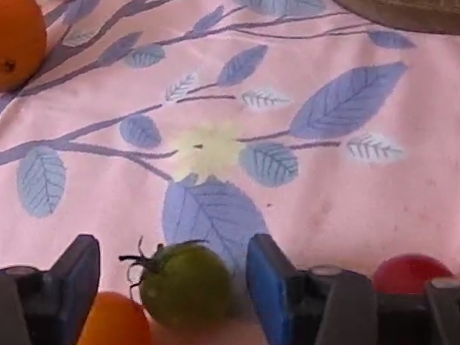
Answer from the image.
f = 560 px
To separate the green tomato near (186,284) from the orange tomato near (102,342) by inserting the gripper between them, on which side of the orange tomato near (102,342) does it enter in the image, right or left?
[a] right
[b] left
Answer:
a
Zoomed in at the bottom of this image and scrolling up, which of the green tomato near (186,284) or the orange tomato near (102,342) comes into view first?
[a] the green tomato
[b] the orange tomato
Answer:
b
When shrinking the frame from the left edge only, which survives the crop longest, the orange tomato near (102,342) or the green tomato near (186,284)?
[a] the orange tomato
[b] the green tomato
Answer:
b
